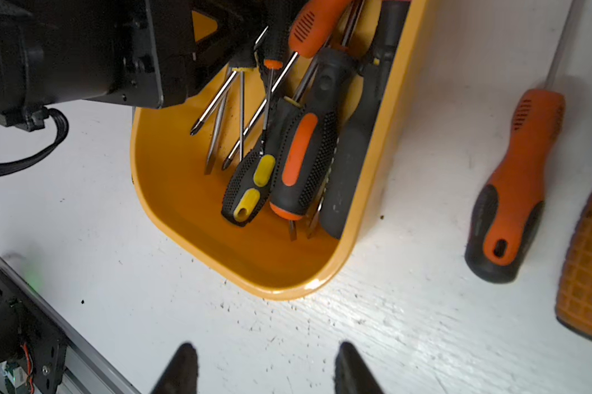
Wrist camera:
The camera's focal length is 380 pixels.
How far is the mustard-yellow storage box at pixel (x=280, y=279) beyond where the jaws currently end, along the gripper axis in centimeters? 7.9 centimetres
